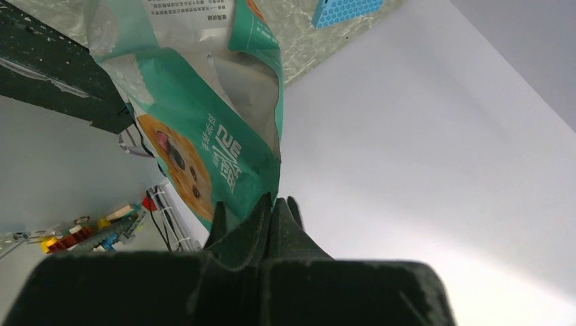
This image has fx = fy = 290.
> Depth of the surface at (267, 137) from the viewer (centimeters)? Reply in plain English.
The surface at (267, 137) sits 16.6 centimeters from the camera.
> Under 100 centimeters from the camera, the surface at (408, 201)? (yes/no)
Yes
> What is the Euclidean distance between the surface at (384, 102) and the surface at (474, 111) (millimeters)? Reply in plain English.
Going straight from the surface at (384, 102) to the surface at (474, 111) covers 227 millimeters.
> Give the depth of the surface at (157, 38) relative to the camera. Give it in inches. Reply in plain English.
The surface at (157, 38) lies at roughly 8.4 inches from the camera.
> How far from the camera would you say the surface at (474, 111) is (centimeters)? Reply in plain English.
Relative to the camera, the surface at (474, 111) sits at a depth of 75.2 centimeters.
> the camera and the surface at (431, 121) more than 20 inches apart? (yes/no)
Yes
